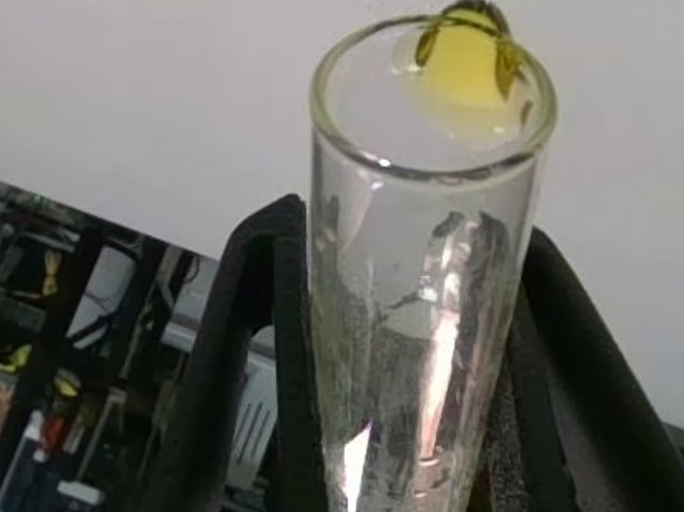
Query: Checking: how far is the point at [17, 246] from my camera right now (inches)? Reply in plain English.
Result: About 116.1 inches.
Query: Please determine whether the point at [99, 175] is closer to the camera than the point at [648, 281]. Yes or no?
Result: no
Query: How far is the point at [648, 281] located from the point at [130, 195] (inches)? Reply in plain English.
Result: The distance is about 8.8 inches.
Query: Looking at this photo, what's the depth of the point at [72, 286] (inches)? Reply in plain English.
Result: It's about 59.0 inches away.
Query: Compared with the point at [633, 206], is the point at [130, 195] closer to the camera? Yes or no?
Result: no
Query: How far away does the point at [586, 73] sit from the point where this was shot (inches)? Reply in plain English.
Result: That's 8.4 inches.
